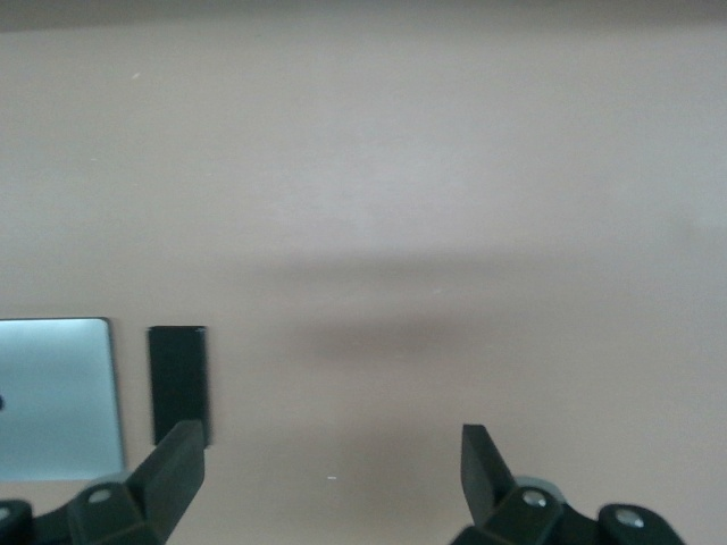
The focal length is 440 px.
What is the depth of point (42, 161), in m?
0.525
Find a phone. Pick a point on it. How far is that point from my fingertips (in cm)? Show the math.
Where the fingertips would meet: at (337, 434), depth ≈ 16.4 cm
Phone: at (177, 346), depth ≈ 54.8 cm
Ahead = object depth - fingertip depth = 54.8 - 16.4 = 38.4 cm
Right of the fingertips ≈ -22.5 cm
Down from the fingertips ≈ 3.1 cm
Distance = √(ahead² + right² + down²) = √(38.4² + (-22.5)² + 3.1²) = 44.6 cm
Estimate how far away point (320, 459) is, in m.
0.565
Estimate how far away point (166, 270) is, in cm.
53.9
